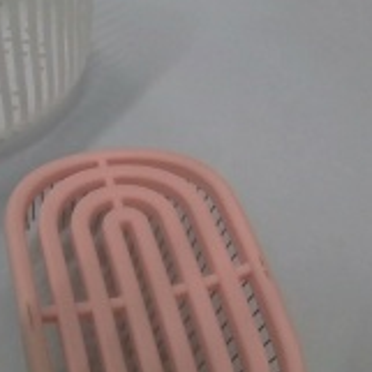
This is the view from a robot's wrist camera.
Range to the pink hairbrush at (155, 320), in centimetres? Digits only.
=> 13.9
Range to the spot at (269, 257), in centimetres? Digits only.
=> 19.5
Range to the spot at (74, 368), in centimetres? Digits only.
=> 12.2
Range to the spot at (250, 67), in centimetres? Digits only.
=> 25.6
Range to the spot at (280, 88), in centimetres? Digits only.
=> 25.2
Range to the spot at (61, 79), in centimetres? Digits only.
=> 19.6
